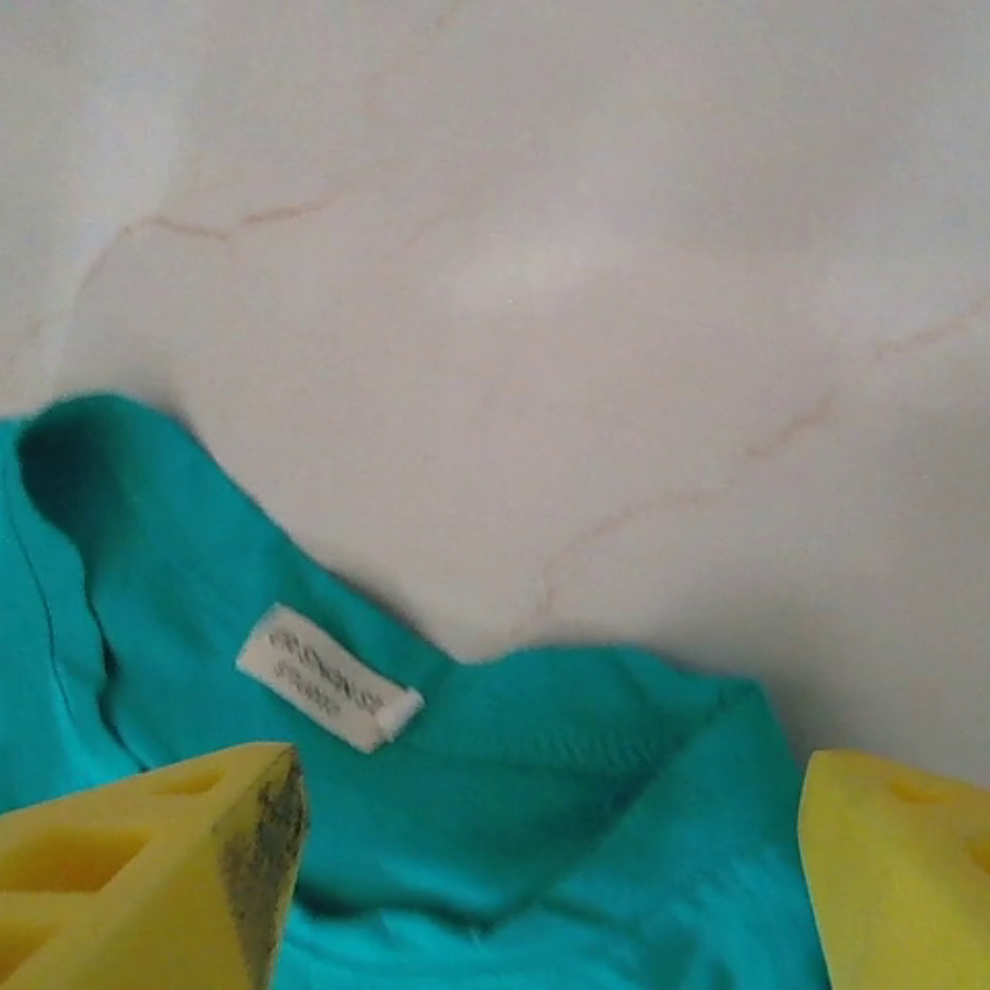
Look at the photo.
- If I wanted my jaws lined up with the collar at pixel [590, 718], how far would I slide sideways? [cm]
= 0.7 right
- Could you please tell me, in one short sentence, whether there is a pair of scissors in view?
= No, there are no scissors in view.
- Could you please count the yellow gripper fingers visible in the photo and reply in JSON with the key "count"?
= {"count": 2}
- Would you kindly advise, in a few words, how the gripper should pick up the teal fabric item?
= Gently pinch a raised fabric fold.
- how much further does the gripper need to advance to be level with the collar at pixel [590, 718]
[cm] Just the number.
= 4.8
